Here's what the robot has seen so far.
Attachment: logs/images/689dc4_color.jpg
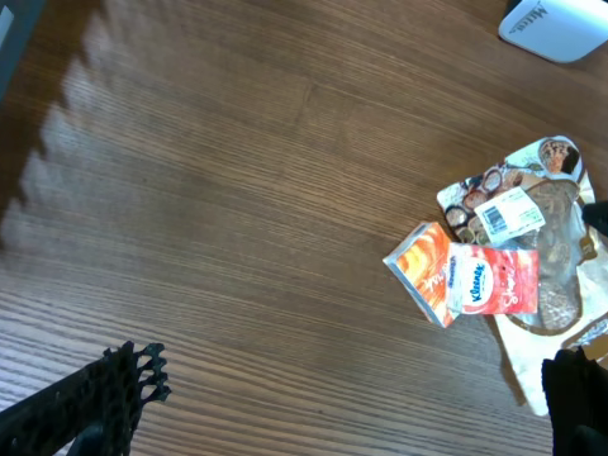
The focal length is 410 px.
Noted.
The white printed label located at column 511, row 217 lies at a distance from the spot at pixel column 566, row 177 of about 7.1 cm.
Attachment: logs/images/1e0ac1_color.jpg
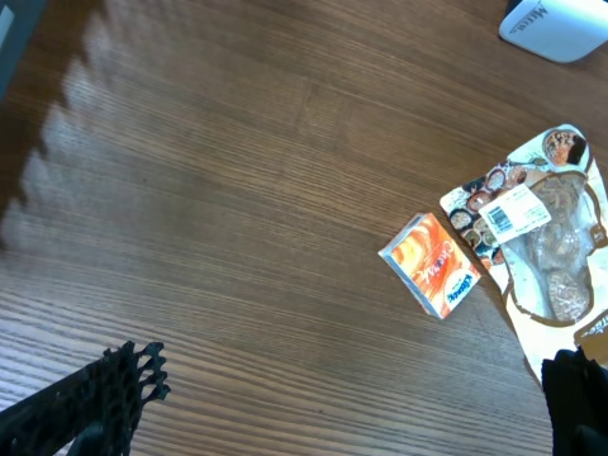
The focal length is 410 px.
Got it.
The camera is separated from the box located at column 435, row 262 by 31.9 cm.
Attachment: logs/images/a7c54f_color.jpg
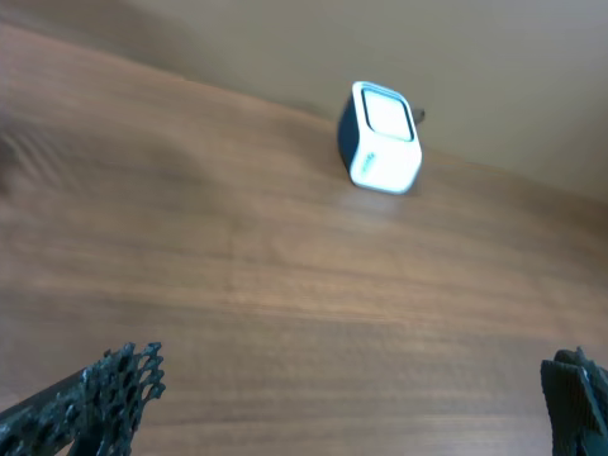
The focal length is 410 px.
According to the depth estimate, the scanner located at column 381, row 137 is 48.2 cm from the camera.
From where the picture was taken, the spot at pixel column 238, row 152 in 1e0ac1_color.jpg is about 32.9 cm away.
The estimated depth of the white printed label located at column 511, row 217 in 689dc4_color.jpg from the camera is 33.5 cm.
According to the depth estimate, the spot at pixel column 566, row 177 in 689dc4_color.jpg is 34.7 cm from the camera.
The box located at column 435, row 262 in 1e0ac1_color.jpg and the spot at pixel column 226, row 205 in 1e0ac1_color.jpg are 17.0 cm apart.
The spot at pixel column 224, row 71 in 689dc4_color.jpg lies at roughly 32.9 cm from the camera.
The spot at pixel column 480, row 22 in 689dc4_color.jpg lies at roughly 36.1 cm from the camera.
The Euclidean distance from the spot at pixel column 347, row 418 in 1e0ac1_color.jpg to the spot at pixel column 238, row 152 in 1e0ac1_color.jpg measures 23.5 cm.
